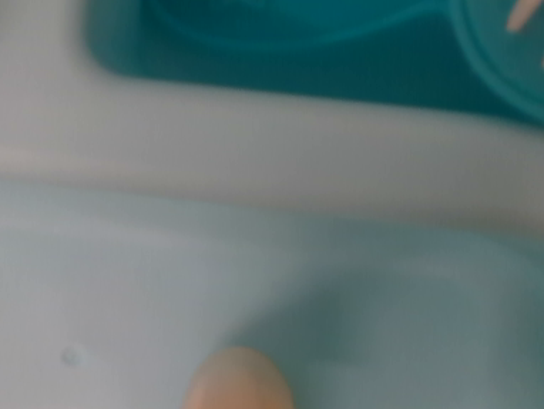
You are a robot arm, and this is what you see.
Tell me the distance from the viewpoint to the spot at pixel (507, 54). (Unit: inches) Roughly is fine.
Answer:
5 in.
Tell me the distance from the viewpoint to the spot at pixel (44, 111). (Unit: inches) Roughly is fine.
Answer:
5 in.
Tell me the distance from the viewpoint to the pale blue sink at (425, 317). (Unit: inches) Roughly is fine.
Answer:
7 in.
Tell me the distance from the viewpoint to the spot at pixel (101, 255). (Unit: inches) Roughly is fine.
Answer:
7 in.
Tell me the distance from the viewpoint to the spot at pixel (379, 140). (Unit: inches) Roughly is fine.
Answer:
5 in.
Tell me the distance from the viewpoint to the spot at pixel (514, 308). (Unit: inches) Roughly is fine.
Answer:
7 in.
